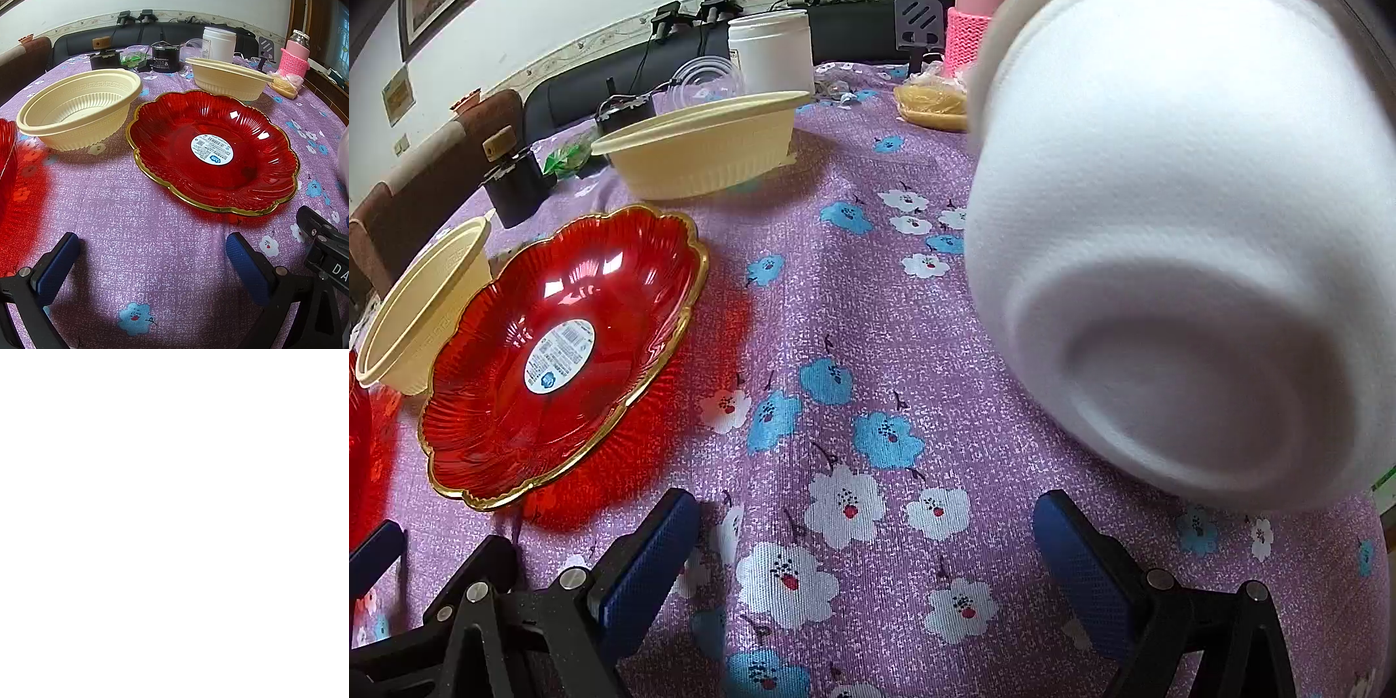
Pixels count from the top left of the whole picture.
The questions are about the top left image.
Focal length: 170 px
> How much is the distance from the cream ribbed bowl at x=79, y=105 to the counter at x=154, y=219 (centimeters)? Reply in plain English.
The cream ribbed bowl at x=79, y=105 and the counter at x=154, y=219 sit about 19.3 centimeters from each other.
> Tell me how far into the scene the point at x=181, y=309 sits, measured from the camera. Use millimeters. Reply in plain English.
Looking through the camera, the point at x=181, y=309 is about 81 millimeters away.
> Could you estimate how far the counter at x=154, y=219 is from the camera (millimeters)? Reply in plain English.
From the lens, the counter at x=154, y=219 is about 118 millimeters away.
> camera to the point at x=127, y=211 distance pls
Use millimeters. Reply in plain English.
The point at x=127, y=211 appears at a camera distance of 120 millimeters.
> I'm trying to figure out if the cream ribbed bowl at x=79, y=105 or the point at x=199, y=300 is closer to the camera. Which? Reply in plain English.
Looking at the cream ribbed bowl at x=79, y=105 and the point at x=199, y=300, what sits nearer the lens is the point at x=199, y=300.
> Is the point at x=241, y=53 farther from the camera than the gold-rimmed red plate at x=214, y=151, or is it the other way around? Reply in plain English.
Between the point at x=241, y=53 and the gold-rimmed red plate at x=214, y=151, the greater distance from the camera belongs to the point at x=241, y=53.
